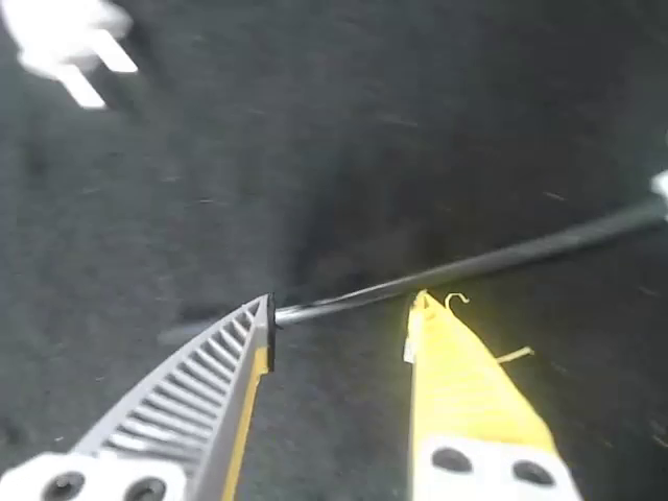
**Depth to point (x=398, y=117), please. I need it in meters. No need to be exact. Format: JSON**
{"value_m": 0.12}

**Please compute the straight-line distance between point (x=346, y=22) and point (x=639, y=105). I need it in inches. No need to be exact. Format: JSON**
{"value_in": 3}

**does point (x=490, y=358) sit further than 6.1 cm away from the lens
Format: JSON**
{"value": true}

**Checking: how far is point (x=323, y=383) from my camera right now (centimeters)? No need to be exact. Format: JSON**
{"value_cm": 14}

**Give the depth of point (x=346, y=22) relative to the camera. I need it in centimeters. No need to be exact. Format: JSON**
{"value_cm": 12}

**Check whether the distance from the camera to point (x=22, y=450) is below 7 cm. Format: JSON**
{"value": false}

